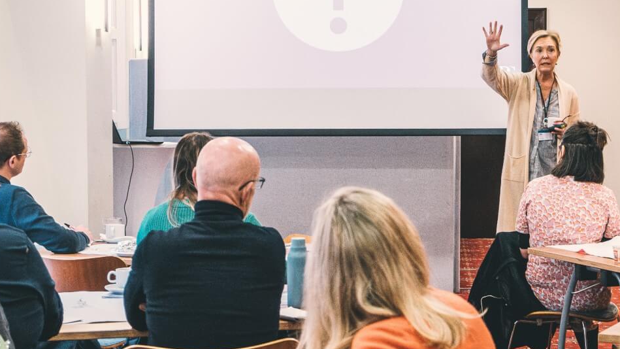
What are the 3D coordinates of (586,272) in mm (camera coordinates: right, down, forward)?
(1294, 460, 5017)

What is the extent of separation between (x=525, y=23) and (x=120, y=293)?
4.01 m

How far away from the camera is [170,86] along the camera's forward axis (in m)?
7.61

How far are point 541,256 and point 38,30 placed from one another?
11.1 feet

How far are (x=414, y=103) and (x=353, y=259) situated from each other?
17.2 ft

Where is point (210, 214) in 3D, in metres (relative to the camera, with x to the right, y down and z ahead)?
(-0.29, 0.12, 3.24)

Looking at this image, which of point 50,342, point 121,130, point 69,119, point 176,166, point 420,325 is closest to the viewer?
point 420,325

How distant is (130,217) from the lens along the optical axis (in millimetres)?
8109

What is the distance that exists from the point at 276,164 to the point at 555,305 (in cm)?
311

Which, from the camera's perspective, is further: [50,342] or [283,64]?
[283,64]

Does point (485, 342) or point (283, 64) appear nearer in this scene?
point (485, 342)

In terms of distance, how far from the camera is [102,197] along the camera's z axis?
278 inches

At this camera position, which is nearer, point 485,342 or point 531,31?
point 485,342

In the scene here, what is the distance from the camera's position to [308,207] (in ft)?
25.6

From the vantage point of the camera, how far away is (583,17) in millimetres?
11380

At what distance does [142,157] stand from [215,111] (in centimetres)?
83

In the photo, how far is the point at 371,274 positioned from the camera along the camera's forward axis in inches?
87.7

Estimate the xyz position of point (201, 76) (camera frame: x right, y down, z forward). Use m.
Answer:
(-0.74, -0.67, 7.58)

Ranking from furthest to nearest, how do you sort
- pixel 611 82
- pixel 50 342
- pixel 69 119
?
pixel 611 82, pixel 69 119, pixel 50 342

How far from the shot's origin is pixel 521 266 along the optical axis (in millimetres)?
5166

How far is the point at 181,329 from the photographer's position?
3.21 metres

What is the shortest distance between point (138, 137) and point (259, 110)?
106 centimetres

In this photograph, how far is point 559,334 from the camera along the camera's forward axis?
4905 mm
